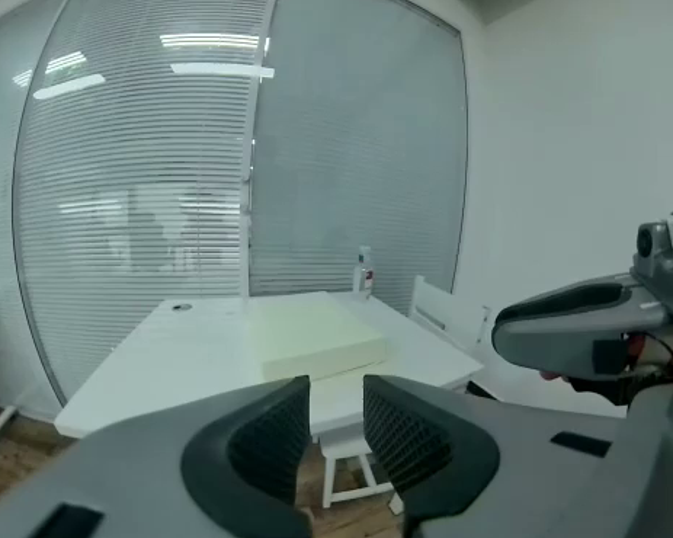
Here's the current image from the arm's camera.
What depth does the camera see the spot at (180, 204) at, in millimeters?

649 millimeters

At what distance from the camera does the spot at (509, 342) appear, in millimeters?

101 millimeters

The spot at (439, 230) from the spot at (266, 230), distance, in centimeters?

87.9 centimeters

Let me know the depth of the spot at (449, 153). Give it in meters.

1.034 meters

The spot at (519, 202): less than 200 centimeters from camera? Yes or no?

yes

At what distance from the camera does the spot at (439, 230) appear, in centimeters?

110.9 centimeters

